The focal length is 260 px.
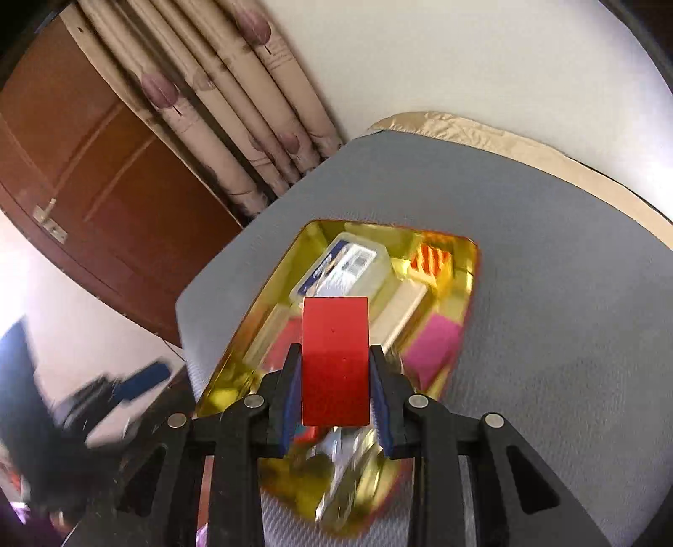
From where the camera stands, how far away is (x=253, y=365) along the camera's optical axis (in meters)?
0.230

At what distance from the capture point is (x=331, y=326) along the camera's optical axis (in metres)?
0.116

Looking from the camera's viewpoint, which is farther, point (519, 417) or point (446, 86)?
point (446, 86)

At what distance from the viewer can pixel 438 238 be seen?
0.635 ft

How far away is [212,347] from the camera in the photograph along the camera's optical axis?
301mm

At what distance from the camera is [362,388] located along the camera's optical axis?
0.107 m

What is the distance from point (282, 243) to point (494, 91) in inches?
16.12

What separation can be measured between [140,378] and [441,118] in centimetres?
54.2

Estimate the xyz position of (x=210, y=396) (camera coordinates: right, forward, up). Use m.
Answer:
(-0.111, 0.199, -0.099)

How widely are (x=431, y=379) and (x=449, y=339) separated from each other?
33 mm

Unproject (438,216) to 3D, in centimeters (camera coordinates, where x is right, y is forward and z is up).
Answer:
(11.7, 26.3, 7.8)

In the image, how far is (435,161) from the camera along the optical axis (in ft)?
1.034

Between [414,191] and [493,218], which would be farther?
[414,191]

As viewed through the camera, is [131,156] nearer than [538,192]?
No

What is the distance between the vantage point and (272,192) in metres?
0.714

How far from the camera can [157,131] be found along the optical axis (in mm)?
443

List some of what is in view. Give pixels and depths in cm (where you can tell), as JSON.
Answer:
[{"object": "pink block", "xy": [432, 345], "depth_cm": 17.6}, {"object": "red block", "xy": [336, 358], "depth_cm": 11.1}, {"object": "tray", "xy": [473, 269], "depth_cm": 17.4}, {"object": "brown wooden door", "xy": [96, 160]}]

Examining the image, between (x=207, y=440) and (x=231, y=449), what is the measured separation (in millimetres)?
15
